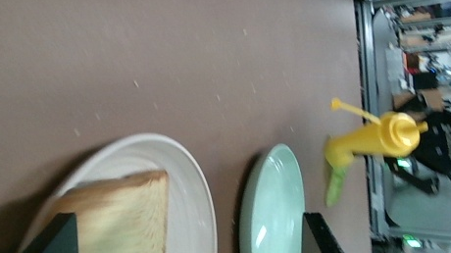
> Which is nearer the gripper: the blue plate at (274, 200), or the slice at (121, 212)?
slice
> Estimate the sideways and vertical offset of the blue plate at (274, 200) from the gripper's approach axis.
3.6 inches to the right / 5.5 inches down
